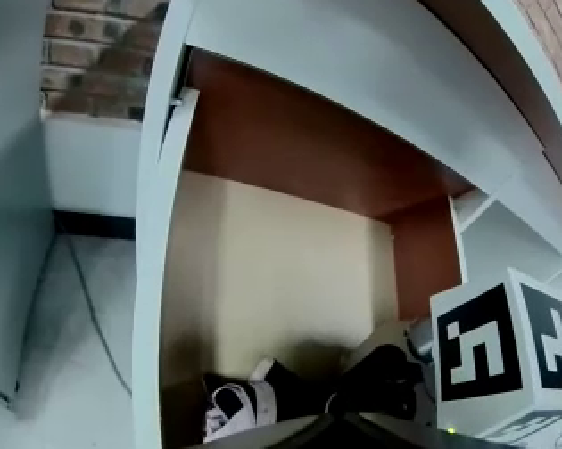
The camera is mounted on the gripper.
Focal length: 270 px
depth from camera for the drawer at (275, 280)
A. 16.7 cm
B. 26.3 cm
B
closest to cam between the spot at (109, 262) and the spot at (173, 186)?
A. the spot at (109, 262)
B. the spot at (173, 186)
B
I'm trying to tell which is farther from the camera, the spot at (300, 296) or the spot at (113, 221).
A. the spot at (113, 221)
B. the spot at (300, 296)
A
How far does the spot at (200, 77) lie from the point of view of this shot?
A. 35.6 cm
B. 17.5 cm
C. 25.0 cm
B
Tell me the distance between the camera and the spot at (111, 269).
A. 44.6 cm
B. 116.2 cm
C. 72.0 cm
C
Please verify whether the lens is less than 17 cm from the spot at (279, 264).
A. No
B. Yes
A
